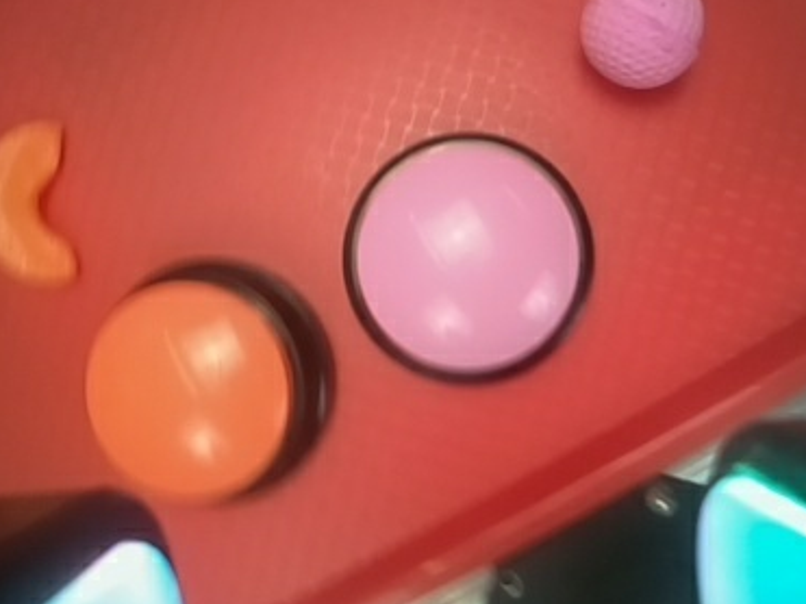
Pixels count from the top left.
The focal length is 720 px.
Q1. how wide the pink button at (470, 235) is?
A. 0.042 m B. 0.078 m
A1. B

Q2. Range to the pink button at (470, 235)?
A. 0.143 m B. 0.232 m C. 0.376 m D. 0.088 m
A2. B

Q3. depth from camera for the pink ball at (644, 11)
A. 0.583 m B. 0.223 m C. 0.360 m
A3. B

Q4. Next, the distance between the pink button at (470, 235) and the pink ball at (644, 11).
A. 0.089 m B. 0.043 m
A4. A

